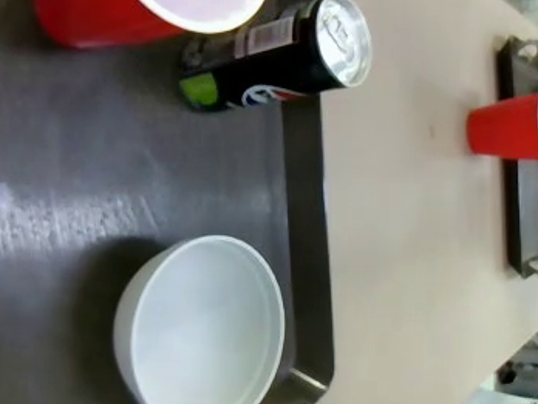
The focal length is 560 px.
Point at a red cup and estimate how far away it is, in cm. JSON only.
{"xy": [518, 129], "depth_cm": 68.1}
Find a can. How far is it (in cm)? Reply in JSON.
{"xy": [316, 48], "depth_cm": 29.2}
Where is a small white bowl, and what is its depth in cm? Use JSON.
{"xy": [200, 316], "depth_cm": 34.5}
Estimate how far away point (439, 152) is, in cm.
67.0
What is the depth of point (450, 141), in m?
0.692
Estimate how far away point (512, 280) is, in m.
0.896
